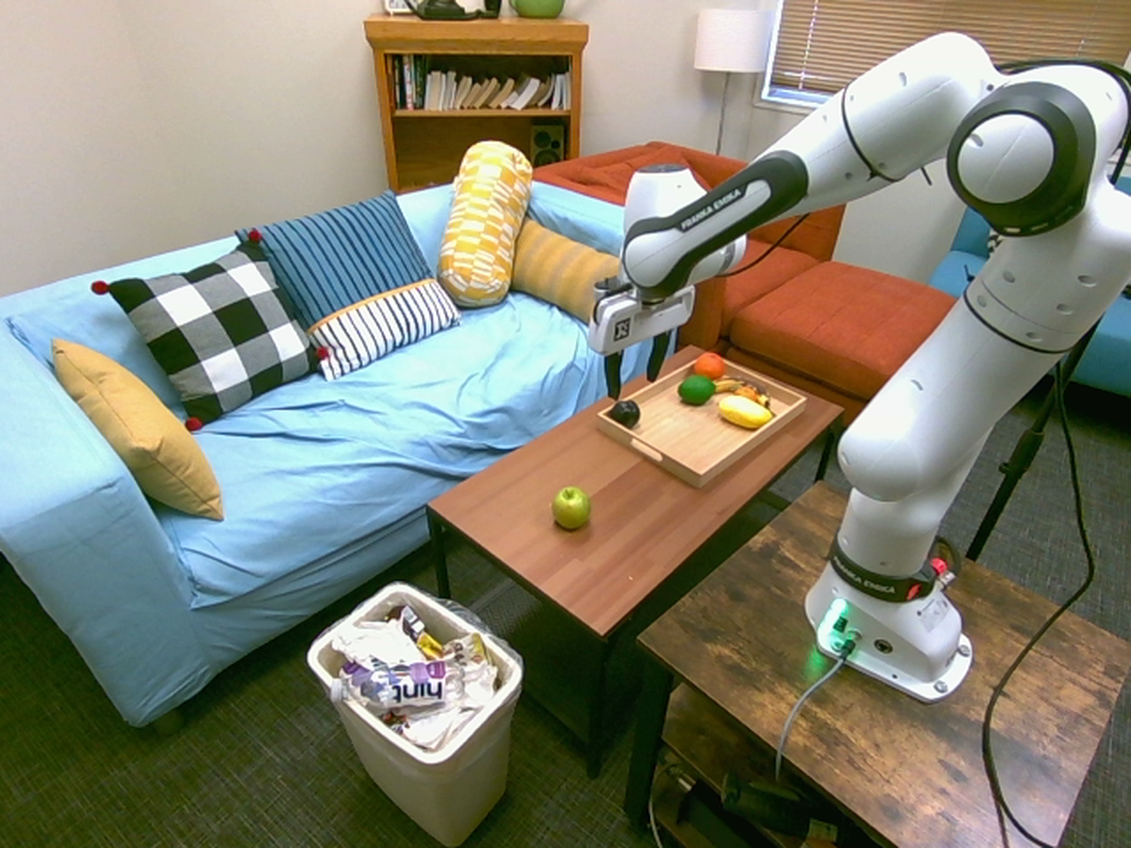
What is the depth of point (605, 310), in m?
1.00
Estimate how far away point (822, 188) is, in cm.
74.5
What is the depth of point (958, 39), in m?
0.65
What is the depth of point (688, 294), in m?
1.10
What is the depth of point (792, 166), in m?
0.74
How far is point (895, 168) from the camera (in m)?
0.72
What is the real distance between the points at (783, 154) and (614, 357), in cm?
40.7
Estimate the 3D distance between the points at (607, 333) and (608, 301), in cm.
4.5
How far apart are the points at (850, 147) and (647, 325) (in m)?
0.41
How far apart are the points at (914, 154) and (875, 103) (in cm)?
6.7
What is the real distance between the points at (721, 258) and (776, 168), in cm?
17.9
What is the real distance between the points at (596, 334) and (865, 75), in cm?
46.6
